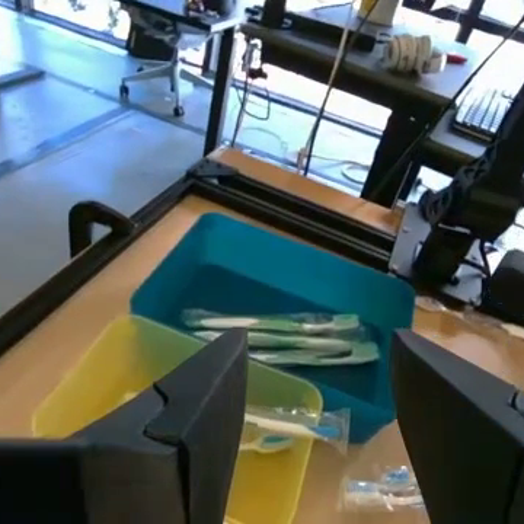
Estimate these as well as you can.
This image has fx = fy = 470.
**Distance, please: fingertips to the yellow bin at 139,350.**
34 centimeters

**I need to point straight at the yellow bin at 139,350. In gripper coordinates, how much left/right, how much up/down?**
left: 13 centimeters; down: 16 centimeters

